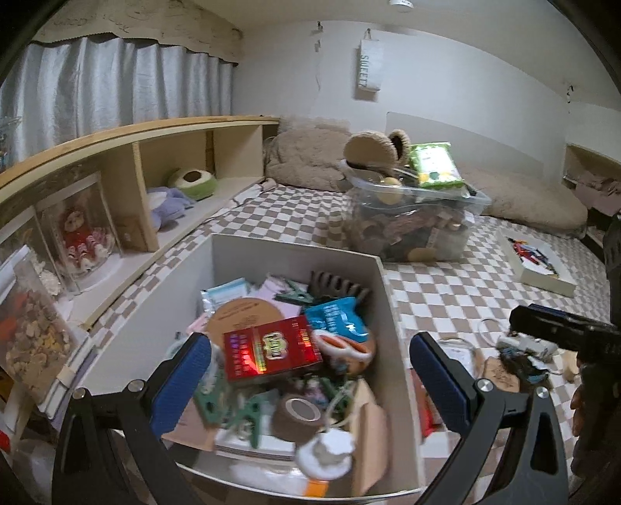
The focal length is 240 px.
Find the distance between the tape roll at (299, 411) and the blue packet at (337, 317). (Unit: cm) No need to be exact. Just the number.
13
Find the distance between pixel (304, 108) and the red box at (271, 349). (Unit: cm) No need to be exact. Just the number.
129
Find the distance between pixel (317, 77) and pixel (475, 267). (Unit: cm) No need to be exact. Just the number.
119
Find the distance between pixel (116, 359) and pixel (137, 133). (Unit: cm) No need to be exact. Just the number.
41
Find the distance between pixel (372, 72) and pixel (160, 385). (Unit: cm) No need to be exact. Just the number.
132
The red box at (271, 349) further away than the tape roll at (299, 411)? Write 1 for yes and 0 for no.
1
